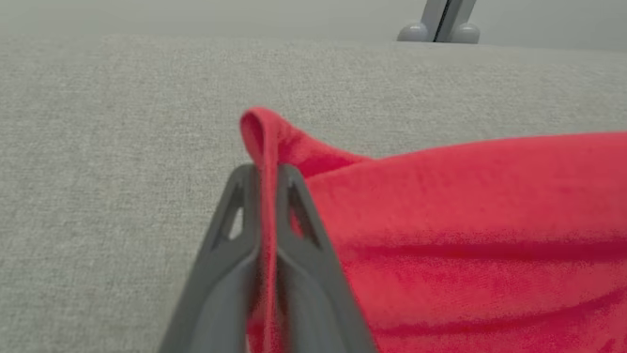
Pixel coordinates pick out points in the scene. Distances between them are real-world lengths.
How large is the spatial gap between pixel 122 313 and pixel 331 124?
13.5 centimetres

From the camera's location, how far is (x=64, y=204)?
7.21 inches

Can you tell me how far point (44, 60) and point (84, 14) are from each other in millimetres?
345

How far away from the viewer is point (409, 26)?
617 mm

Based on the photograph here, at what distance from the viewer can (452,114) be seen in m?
0.255

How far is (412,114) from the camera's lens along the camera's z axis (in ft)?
0.827

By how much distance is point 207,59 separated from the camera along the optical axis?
28.2cm

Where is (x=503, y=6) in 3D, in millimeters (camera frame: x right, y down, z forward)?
(257, -231, 627)

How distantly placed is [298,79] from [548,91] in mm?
149

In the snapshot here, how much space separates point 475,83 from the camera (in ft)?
0.932

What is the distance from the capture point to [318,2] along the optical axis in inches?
22.82

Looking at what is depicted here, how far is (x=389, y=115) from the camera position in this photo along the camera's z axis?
0.817ft

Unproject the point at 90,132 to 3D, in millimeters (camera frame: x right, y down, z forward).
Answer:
(-110, -21, 218)

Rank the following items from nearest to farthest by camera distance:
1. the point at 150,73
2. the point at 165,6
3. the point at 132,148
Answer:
the point at 132,148
the point at 150,73
the point at 165,6

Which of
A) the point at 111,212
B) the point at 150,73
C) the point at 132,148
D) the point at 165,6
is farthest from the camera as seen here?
the point at 165,6

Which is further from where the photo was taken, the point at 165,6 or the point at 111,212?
the point at 165,6

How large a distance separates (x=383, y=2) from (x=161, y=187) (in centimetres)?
48.3

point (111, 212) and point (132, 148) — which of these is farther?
point (132, 148)

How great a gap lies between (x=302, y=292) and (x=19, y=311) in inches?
4.92

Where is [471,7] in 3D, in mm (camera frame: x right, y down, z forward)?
(213, -229, 621)

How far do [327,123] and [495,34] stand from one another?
0.514 metres

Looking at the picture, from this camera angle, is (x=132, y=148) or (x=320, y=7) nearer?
(x=132, y=148)

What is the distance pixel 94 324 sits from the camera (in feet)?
0.489
